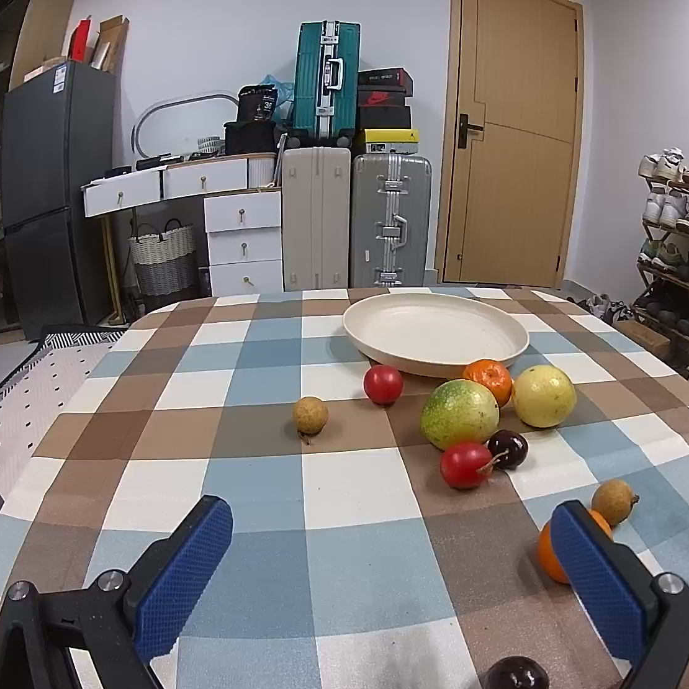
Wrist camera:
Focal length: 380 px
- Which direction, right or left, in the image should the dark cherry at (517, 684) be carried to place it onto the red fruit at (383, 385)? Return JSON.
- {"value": "left"}
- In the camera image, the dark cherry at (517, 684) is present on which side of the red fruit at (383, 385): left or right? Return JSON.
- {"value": "right"}
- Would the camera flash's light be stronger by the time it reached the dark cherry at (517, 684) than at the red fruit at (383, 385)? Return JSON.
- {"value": "yes"}
